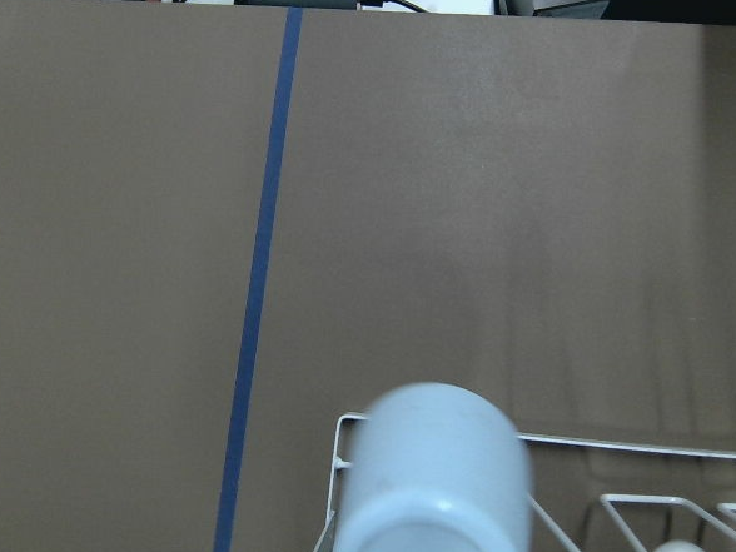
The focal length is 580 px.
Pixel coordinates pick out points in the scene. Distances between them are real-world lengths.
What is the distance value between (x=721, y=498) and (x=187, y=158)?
36.6cm

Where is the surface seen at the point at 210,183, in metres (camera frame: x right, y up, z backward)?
(-0.098, 0.058, -0.360)

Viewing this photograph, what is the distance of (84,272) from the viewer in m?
0.360

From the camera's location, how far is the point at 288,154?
35.9 centimetres

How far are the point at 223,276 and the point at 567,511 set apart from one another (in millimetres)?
238

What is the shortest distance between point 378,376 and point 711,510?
19.4 cm

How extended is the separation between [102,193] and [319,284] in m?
0.152

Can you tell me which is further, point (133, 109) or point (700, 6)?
point (700, 6)

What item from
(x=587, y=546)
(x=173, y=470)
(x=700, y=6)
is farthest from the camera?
(x=700, y=6)

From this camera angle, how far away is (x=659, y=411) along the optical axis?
324 mm

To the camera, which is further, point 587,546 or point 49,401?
point 49,401

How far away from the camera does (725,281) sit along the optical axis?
0.330m

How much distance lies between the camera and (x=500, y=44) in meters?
0.356

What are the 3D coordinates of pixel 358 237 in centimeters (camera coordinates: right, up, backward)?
(-0.6, 2.4, -34.9)

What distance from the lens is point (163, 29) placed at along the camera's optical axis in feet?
1.229

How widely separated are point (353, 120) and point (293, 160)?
0.045 metres

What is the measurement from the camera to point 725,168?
0.338 m

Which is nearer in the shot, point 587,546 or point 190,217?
point 587,546

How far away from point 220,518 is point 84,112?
0.881ft

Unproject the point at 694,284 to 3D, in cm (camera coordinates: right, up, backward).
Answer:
(18.6, -0.5, -33.1)

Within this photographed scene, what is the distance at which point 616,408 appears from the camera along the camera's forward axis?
326mm

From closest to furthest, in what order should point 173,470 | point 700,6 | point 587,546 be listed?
point 587,546, point 173,470, point 700,6

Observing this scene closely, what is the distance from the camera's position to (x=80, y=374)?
0.352 meters
